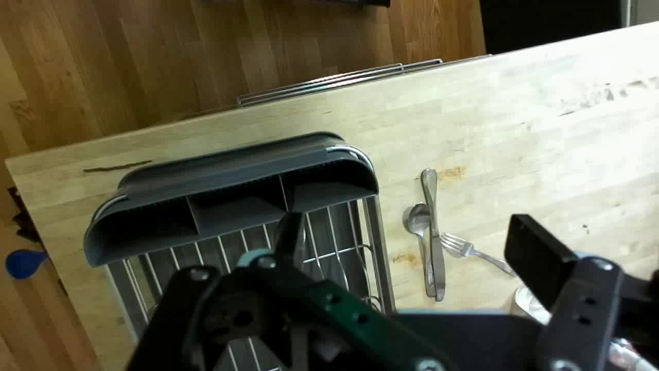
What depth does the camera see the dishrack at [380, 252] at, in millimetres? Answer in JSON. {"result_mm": 494}
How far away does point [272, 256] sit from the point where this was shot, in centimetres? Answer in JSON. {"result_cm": 11.8}
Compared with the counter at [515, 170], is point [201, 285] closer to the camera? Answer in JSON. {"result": true}
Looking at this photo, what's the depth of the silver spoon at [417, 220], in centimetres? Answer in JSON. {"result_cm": 62.6}
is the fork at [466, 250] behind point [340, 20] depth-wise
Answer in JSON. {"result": false}
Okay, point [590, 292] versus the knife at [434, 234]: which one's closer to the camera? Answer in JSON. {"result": "point [590, 292]"}
